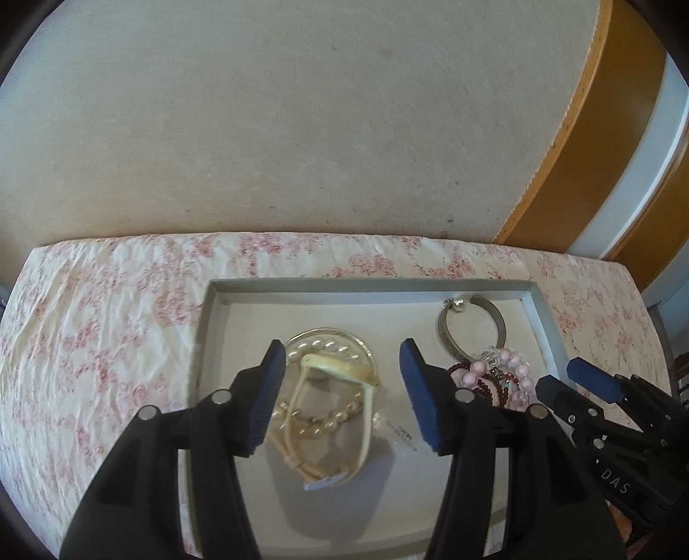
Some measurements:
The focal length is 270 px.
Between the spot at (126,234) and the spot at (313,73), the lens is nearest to the spot at (313,73).
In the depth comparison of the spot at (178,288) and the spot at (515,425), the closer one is the spot at (515,425).
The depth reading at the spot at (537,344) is 0.205 m.
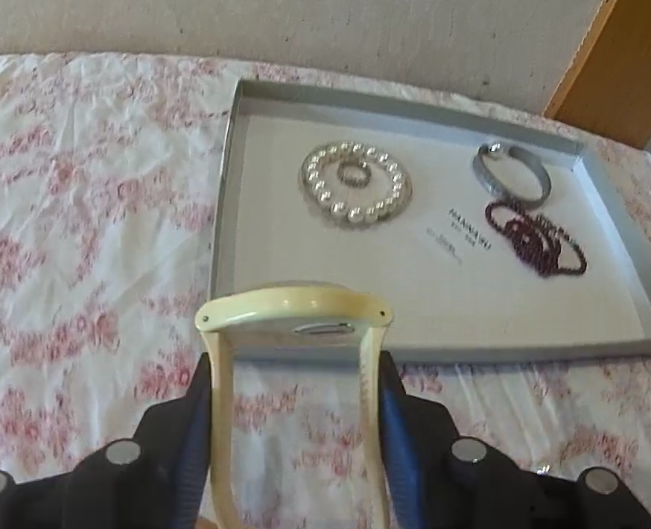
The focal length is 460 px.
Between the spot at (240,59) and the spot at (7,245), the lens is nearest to the spot at (7,245).
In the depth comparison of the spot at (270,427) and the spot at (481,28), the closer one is the spot at (270,427).
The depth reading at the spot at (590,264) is 0.296 m.
